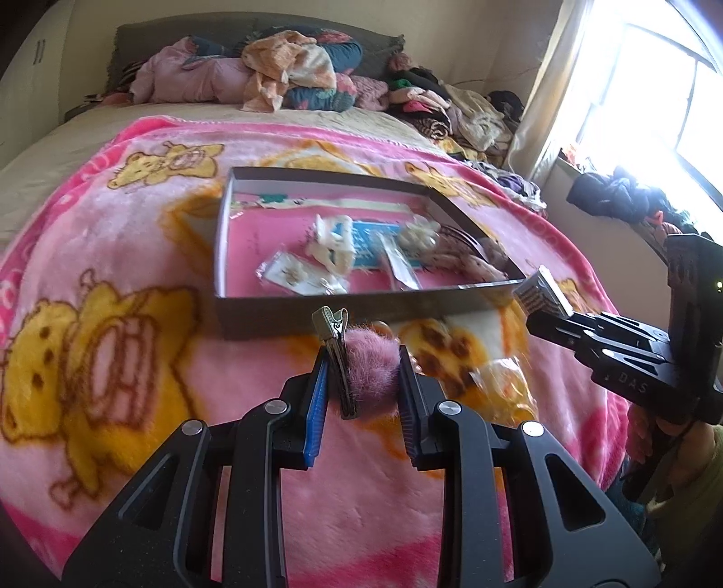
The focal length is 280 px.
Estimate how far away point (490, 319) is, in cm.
26.6
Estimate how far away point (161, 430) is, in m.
0.110
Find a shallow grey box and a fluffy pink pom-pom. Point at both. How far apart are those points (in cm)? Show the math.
Shallow grey box: at (254, 317), depth ≈ 16.5 cm
Fluffy pink pom-pom: at (373, 354), depth ≈ 11.1 cm
Gap across the image ≈ 7.2 cm
Depth gap = 16.5 - 11.1 = 5.4 cm
Total distance = sqrt(gap across the image^2 + depth gap^2) = sqrt(7.2^2 + 5.4^2) = 9.0 cm
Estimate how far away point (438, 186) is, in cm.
54.3
